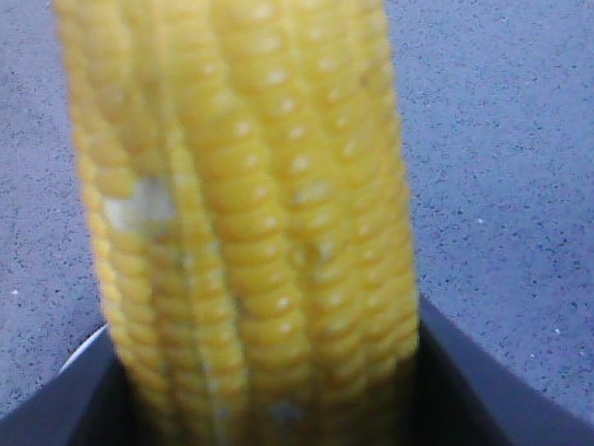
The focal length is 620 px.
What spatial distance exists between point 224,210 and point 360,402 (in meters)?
0.037

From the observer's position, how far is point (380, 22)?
8.6 cm

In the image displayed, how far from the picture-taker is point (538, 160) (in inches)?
18.08

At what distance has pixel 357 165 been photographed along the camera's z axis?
0.088 meters

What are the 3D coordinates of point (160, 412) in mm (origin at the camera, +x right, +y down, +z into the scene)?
(-21, 29, 97)

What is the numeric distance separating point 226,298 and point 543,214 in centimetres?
39.5

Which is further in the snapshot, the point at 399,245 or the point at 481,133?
the point at 481,133

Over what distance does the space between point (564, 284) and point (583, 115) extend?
0.454 ft

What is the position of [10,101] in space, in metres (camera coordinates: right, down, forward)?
(-0.224, -0.094, 0.481)

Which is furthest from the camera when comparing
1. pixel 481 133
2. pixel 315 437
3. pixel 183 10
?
pixel 481 133

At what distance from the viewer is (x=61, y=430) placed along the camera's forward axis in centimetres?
7.7

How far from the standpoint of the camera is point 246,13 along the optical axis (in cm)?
7.7

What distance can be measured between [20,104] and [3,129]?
25 mm

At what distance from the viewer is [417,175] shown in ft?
1.487

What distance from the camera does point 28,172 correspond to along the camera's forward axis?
17.81 inches

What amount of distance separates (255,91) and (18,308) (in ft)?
1.245

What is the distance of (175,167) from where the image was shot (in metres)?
0.082

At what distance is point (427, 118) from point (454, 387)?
406 millimetres

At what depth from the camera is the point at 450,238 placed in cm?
43.2

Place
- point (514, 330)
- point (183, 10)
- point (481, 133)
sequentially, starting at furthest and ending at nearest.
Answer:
point (481, 133)
point (514, 330)
point (183, 10)

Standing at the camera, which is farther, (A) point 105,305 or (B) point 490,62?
(B) point 490,62

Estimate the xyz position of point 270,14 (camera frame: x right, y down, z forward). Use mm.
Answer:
(-3, -26, 78)

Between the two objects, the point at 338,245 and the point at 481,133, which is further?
the point at 481,133
